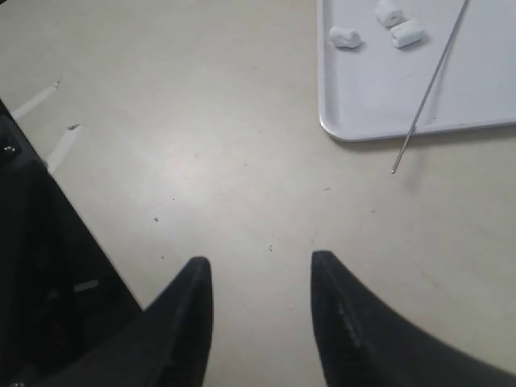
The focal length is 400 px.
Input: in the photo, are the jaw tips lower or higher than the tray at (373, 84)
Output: The jaw tips are lower in the photo.
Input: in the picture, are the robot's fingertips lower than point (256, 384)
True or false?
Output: False.
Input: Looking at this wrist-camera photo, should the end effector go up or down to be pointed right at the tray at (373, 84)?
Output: Move up in the image.
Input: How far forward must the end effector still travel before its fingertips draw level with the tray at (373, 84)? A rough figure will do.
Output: Approximately 10 inches.
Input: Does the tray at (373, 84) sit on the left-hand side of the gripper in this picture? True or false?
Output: False.
